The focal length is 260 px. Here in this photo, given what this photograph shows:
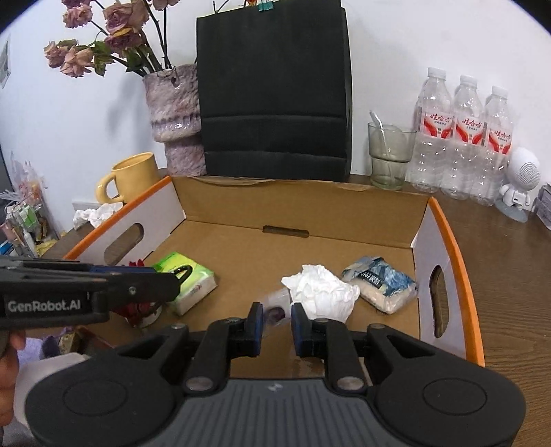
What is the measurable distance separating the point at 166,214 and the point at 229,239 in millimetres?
97

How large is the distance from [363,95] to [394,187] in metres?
0.181

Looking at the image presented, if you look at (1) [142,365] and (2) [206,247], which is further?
(2) [206,247]

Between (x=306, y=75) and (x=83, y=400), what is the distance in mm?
398

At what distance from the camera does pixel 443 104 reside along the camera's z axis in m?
0.304

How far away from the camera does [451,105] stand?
0.986 ft

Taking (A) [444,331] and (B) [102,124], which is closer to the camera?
(A) [444,331]

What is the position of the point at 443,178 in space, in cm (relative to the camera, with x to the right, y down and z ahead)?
(30.4, -12.6, 38.1)

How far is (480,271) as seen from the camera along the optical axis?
0.235 metres

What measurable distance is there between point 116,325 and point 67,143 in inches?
40.59

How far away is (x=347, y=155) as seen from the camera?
0.370 metres

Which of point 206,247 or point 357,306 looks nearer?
point 357,306

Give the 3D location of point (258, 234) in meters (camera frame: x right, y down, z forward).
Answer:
(-0.022, -0.017, 0.320)

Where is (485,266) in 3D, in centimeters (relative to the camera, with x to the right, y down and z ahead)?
(26.2, 2.3, 24.1)

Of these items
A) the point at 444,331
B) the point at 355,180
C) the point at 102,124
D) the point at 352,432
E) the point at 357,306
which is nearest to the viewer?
the point at 352,432

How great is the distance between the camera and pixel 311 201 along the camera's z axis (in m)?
0.281

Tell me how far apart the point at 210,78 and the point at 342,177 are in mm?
279

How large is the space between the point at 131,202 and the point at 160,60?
1.162 feet

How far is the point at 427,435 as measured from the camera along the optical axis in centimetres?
3.4

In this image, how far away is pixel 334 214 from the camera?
0.281m

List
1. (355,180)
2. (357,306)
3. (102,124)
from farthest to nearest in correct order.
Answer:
(102,124) → (355,180) → (357,306)

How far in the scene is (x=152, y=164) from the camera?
0.443 meters

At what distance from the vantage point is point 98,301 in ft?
0.296
